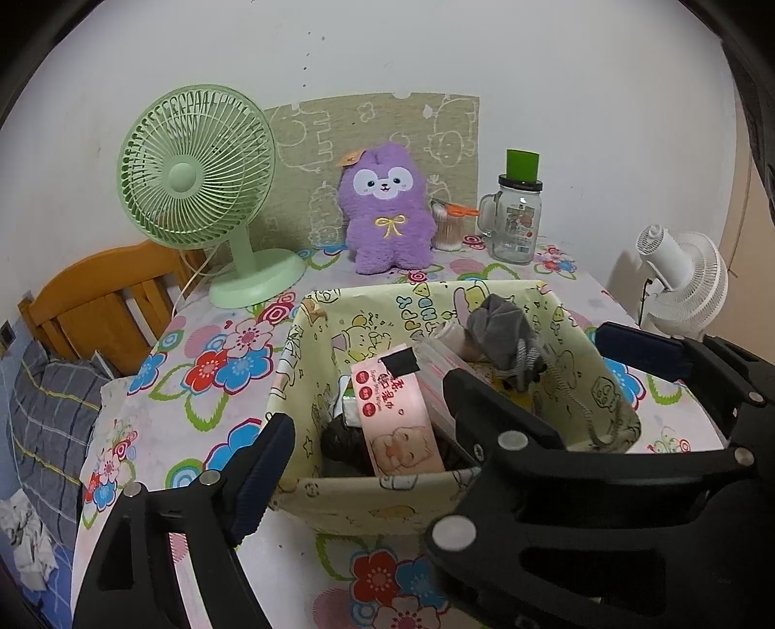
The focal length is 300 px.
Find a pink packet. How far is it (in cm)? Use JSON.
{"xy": [391, 405], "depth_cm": 17.0}
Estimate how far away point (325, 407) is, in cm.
21.5
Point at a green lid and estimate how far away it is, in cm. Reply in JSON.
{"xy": [520, 162], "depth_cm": 35.3}
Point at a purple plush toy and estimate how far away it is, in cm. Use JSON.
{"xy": [391, 228], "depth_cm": 40.6}
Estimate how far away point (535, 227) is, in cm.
40.7
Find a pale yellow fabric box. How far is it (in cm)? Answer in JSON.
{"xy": [340, 328], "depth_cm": 23.5}
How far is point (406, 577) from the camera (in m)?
0.145
